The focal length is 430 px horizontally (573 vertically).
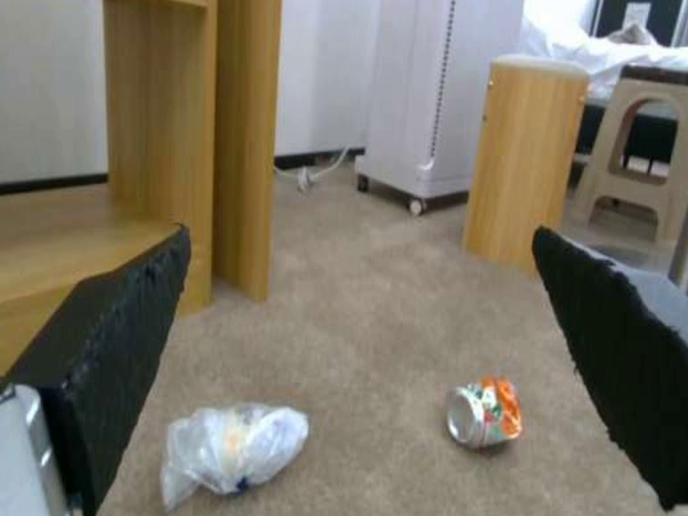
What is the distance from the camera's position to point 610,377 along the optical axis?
0.10 m

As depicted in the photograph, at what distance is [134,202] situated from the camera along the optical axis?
2.821ft

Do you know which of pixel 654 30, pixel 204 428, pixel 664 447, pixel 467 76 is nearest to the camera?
pixel 664 447

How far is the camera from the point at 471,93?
1.39m

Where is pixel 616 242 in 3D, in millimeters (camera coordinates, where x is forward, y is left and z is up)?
(1444, -898, 38)

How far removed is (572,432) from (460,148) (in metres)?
0.94

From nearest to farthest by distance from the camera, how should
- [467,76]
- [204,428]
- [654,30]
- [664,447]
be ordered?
[664,447]
[204,428]
[467,76]
[654,30]

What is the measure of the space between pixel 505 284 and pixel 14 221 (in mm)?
1009

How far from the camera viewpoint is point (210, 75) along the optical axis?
660mm

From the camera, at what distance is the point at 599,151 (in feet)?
5.37

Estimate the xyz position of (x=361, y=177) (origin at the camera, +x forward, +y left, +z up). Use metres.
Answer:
(1.566, -0.061, 0.221)

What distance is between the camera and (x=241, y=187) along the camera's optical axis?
775 millimetres

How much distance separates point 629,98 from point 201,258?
1.60 metres

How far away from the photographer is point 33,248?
64.8 cm

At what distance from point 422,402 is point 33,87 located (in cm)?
99.7

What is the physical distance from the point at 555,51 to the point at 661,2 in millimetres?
3094

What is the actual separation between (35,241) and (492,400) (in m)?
0.71

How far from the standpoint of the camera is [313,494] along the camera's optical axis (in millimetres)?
481

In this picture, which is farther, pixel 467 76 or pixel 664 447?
pixel 467 76

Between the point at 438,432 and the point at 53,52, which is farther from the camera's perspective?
the point at 53,52

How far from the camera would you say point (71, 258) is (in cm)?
63.9

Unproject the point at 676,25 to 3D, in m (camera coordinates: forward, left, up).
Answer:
(4.013, -3.058, 1.610)

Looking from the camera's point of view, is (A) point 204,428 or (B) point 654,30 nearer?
(A) point 204,428
